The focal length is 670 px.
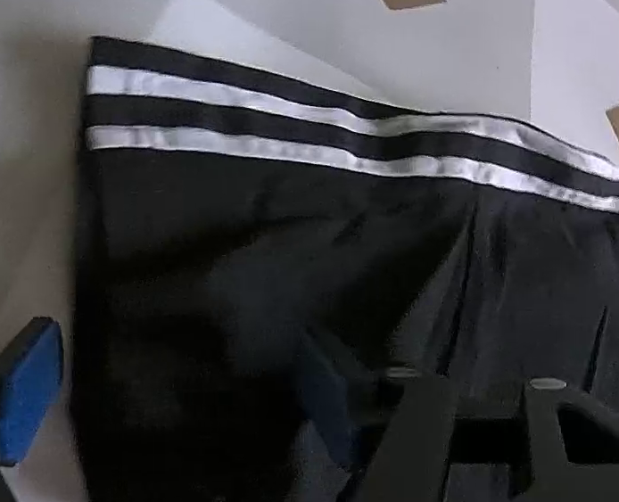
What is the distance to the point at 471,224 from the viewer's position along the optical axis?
0.223 m

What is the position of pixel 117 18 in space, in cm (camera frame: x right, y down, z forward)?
(-6.1, -7.5, 20.0)

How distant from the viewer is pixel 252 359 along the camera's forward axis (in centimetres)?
16.9

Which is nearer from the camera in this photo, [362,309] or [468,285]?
[362,309]

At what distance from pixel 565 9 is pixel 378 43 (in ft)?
0.530

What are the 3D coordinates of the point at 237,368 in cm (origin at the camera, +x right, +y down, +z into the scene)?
(-1.8, 3.0, 16.7)

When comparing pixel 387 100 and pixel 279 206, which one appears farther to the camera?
pixel 387 100

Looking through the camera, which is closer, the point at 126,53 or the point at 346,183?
the point at 126,53

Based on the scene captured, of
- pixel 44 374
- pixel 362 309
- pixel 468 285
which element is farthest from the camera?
pixel 468 285

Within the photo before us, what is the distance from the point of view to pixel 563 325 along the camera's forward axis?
232mm

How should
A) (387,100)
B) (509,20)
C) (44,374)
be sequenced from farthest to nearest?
(509,20) → (387,100) → (44,374)

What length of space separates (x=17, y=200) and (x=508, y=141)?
0.174 meters

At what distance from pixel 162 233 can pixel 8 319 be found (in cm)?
4.7

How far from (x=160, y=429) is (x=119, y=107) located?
0.089 metres

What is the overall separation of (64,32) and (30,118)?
0.109 feet

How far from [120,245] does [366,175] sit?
0.279 ft

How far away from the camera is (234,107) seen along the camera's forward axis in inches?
7.83

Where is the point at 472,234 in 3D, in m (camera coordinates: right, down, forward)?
(0.056, -0.005, 0.222)

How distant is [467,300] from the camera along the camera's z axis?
0.212 meters

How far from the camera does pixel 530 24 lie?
335 mm

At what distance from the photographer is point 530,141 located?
0.812 ft

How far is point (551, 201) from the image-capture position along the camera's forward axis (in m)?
0.256

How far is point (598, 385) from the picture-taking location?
0.760 feet
